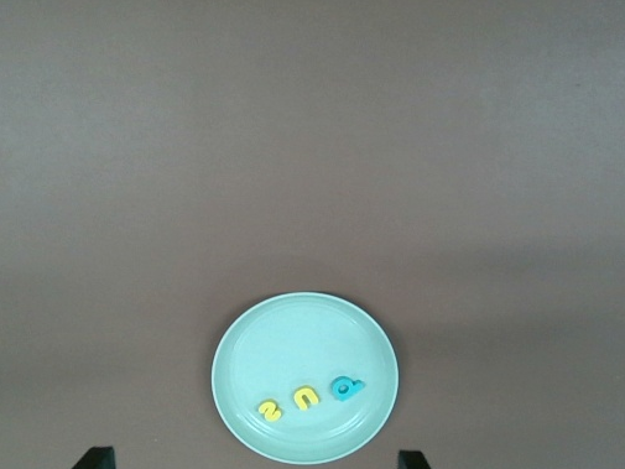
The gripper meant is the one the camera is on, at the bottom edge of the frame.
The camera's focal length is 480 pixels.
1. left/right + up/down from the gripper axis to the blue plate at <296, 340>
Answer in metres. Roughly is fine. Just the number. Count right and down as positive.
(0.02, 0.04)
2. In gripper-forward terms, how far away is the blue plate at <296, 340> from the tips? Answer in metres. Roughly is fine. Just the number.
0.35
